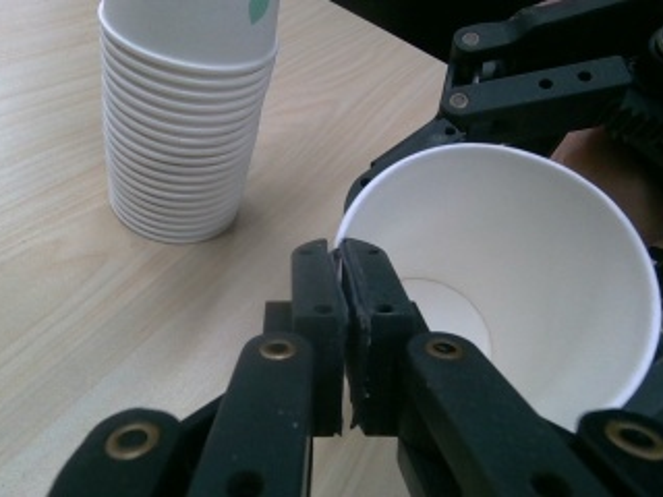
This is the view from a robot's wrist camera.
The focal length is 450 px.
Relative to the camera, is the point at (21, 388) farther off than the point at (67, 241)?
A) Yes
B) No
B
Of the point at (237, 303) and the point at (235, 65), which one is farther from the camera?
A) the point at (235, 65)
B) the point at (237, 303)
B
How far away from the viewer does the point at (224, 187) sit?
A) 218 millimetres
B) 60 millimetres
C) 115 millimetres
A
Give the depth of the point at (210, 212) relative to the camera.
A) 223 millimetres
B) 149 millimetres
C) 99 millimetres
A
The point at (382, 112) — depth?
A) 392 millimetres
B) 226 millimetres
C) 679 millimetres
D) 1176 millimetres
A
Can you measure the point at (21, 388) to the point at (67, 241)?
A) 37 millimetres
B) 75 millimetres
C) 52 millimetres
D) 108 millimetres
B
